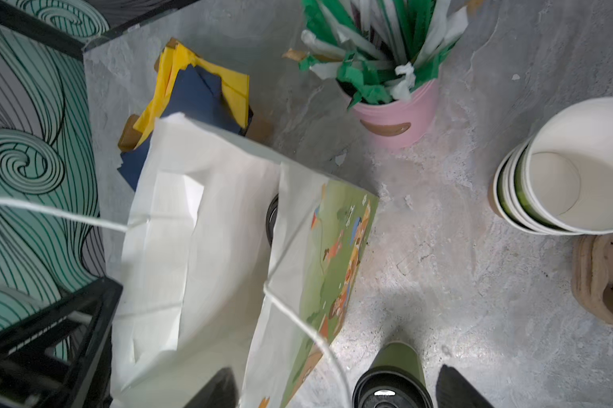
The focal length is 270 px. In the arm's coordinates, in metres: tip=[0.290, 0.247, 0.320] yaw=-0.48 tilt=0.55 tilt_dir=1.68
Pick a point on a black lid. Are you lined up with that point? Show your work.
Black lid: pixel (391, 399)
Spot straight below the gripper: (401, 263)
Offset right in the picture ~ -0.002 m
Offset up in the picture ~ -0.120 m
Picture right, in the arm's axes = (cos(yaw), sin(yaw)) = (cos(-0.48), sin(-0.48)) = (0.887, -0.462)
Picture up, in the arm's axes = (-sin(yaw), cos(yaw)) = (0.462, 0.887)
Move = offset right * picture right + offset up * picture up = -0.002 * (0.887, -0.462) + (-0.120) * (0.462, 0.887) = (-0.057, -0.106) m
Goal = tip + move = (0.290, 0.247) + (-0.057, -0.106) = (0.233, 0.141) m
Distance to move = sqrt((-0.057)**2 + (-0.106)**2) = 0.120 m
Lined up (within 0.02 m)? 0.120 >= 0.02, so no
